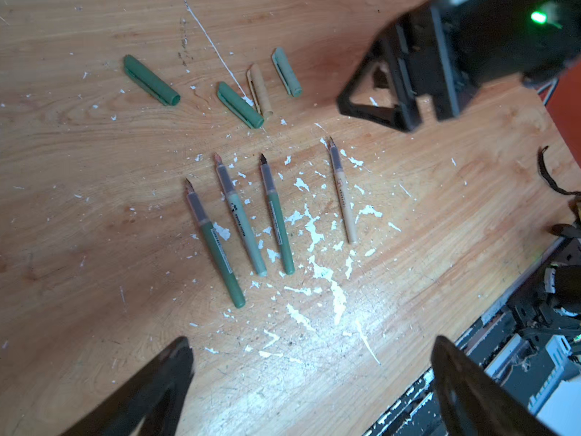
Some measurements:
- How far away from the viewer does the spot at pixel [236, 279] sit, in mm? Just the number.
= 234
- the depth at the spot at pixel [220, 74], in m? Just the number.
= 0.280
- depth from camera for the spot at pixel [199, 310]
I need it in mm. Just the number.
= 227
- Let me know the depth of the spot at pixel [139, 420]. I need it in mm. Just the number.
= 76
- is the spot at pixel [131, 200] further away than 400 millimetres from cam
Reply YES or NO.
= NO
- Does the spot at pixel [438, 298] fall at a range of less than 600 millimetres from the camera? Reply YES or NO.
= YES
